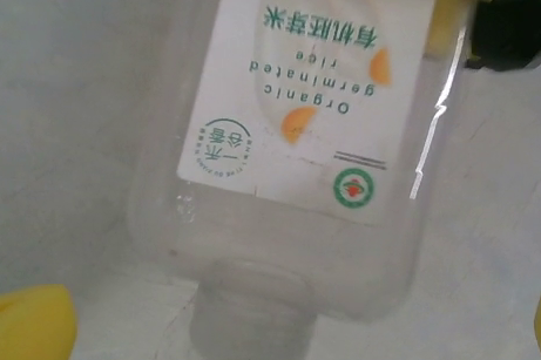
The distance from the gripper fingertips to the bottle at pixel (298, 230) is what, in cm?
3.7
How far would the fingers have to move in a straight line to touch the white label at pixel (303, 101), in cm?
5.6
